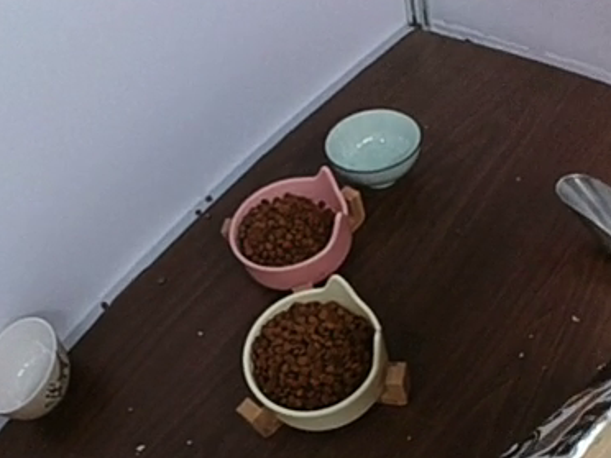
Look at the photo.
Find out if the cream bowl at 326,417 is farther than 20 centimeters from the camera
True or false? true
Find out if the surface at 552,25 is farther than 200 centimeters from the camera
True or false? false
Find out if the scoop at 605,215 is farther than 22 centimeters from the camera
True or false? true
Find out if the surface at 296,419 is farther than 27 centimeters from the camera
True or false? true
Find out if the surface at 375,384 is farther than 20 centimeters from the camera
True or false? true
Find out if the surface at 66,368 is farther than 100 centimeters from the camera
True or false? false
